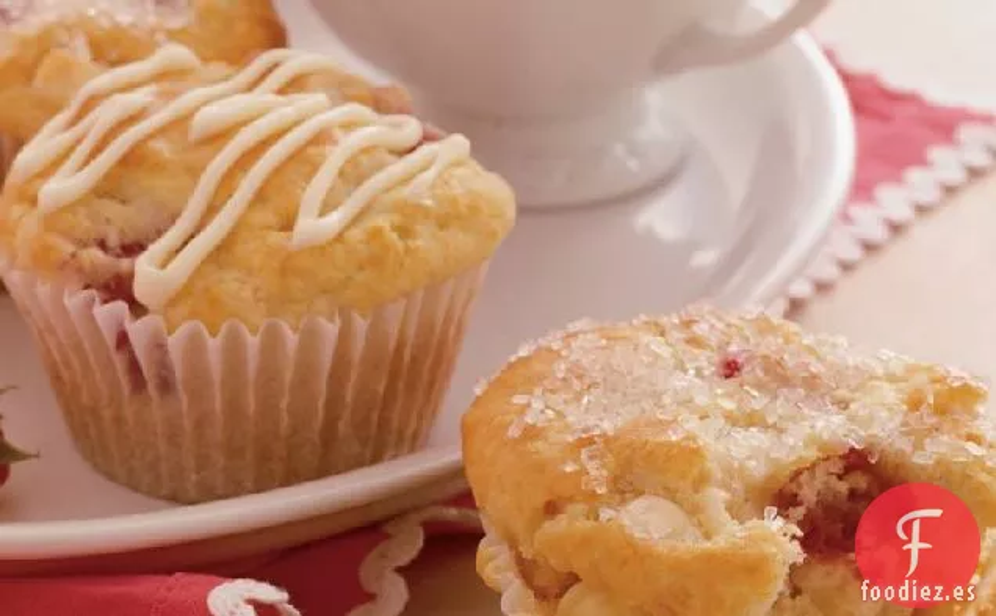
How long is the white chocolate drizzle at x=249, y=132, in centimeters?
6.5 cm
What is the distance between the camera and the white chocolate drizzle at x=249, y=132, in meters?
0.310 m
